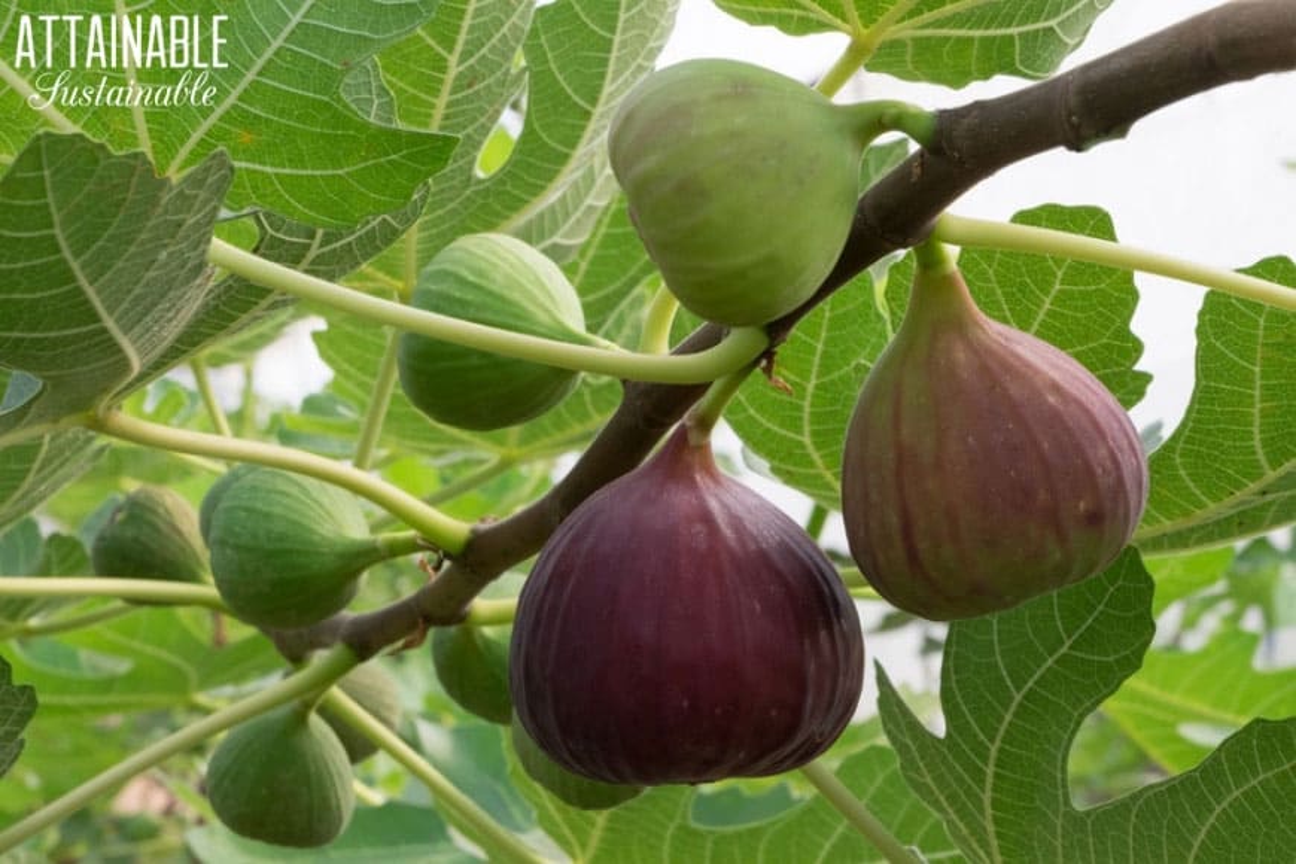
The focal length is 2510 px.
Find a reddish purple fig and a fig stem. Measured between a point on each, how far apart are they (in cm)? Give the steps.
Reddish purple fig: pixel (683, 633), depth ≈ 38.1 cm
Fig stem: pixel (498, 338), depth ≈ 40.0 cm
Difference across the image ≈ 5.4 cm
Depth difference = 40.0 - 38.1 = 1.9 cm
Straight-line distance = √(difference across the image² + depth difference²) = √(5.4² + 1.9²) = 5.7 cm
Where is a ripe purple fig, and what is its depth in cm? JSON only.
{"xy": [982, 464], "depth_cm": 37.3}
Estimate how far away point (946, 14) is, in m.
0.443
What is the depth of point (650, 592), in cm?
38.5
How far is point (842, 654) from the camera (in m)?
0.398
